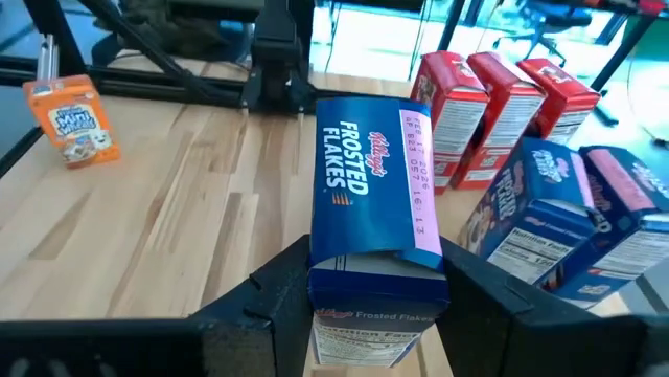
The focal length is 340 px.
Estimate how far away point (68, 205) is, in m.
0.462
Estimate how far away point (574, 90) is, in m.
0.305
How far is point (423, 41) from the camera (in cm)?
279.6
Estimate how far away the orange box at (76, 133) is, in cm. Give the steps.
Physical span ~ 12.7 cm
Opposite edges: (56, 79), (89, 165)
Span in pixels = sqrt((89 - 56)**2 + (165 - 79)**2) = 92 px
Distance from the camera = focal length * physical span / span in pixels = 340 * 12.7 / 92 = 46.9 cm
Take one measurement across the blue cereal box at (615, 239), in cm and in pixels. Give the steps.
Physical span ~ 10.6 cm
Opposite edges: (601, 298), (635, 156)
Span in pixels = sqrt((635 - 601)**2 + (298 - 156)**2) = 146 px
